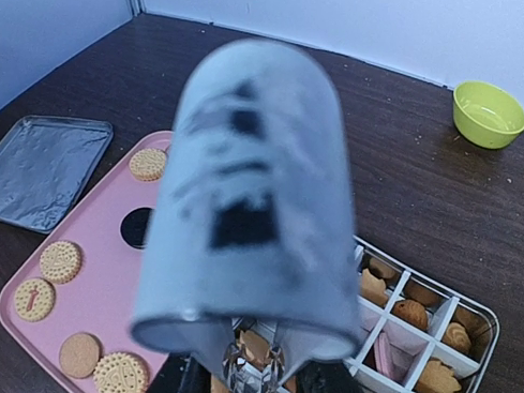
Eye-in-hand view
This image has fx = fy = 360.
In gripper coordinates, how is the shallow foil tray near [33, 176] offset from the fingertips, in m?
0.288 metres left, 0.121 metres down and 0.311 metres forward
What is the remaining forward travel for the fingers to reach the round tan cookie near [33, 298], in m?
Roughly 0.149 metres
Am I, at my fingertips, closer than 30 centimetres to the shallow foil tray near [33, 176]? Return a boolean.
False
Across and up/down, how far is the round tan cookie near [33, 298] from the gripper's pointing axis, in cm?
21.6 centimetres left and 17.2 centimetres down
